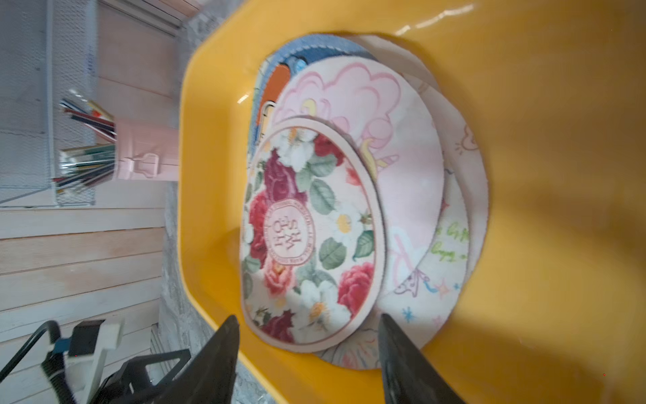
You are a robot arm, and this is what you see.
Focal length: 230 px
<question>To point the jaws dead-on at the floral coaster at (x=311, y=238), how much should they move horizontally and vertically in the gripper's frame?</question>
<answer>It's 2 millimeters left and 21 millimeters down.</answer>
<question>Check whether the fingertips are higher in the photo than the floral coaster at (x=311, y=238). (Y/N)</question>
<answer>N.</answer>
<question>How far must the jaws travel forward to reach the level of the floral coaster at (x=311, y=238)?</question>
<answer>Still 90 millimeters.</answer>
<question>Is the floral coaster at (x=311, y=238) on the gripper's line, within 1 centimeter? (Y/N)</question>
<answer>N.</answer>
